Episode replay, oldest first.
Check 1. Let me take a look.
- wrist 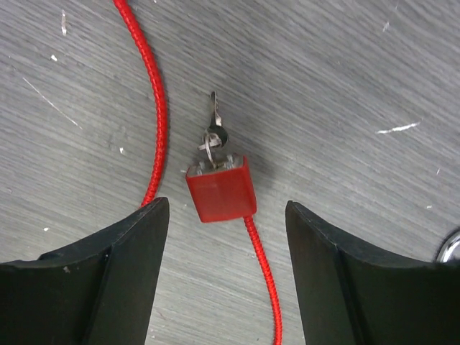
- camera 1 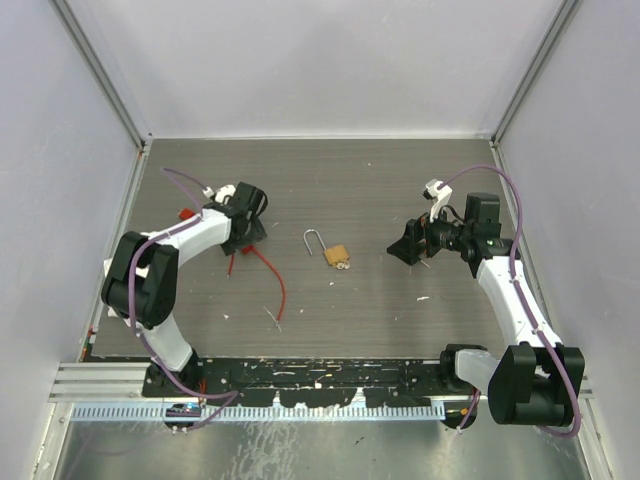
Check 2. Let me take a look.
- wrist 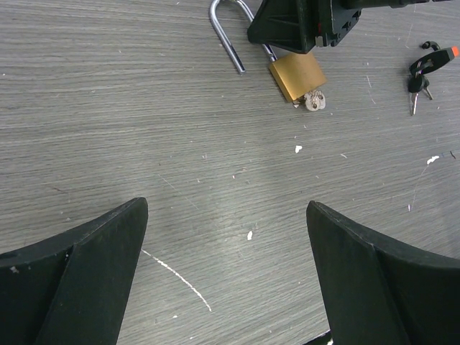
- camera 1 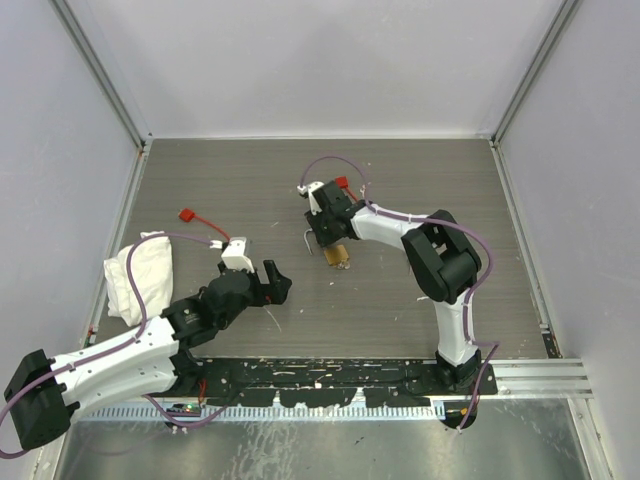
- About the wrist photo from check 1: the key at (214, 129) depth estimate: 156 mm.
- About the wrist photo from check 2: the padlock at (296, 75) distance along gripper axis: 181 mm.
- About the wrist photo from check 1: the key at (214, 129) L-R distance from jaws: Left: 6 mm.
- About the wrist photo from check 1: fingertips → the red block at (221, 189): 9 mm.
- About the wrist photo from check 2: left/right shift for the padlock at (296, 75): Right: 70 mm.
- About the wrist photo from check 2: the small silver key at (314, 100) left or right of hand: Right.
